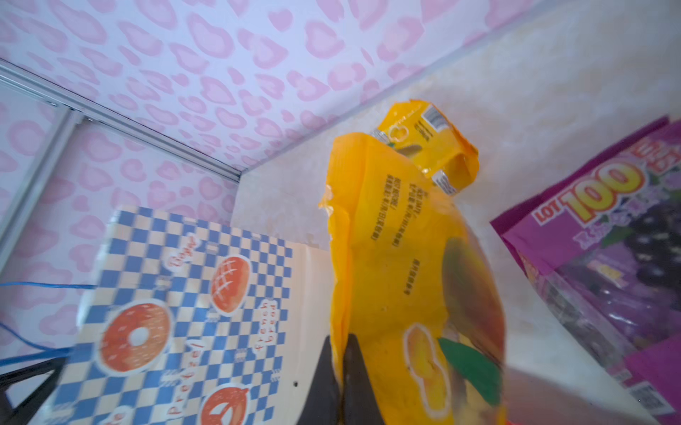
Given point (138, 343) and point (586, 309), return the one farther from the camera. point (138, 343)
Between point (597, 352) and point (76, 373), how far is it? 0.350 meters
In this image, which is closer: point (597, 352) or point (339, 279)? point (339, 279)
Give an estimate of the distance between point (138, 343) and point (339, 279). 0.200 meters
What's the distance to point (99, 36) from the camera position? 0.419 meters
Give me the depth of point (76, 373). 0.160 meters
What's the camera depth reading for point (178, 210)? 0.703 meters
